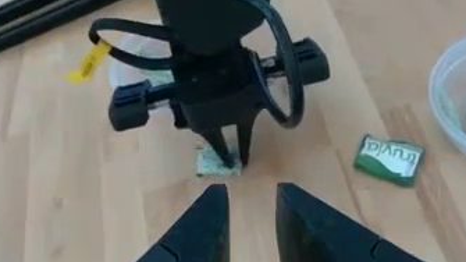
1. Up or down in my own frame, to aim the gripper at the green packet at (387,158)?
down
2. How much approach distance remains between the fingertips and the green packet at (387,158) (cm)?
24.2
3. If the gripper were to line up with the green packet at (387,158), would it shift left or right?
right
